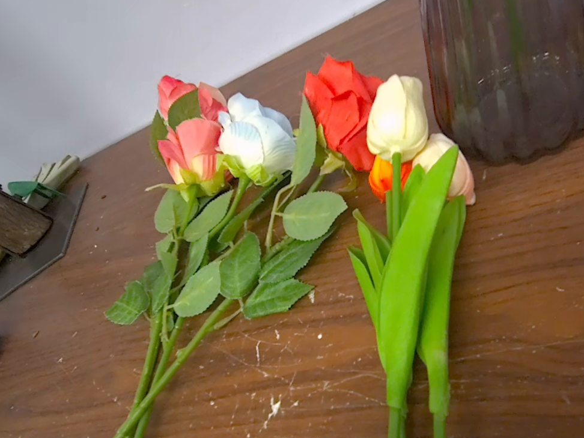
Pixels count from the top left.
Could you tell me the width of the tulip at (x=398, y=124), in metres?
0.032 m
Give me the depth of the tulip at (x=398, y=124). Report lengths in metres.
0.221 m
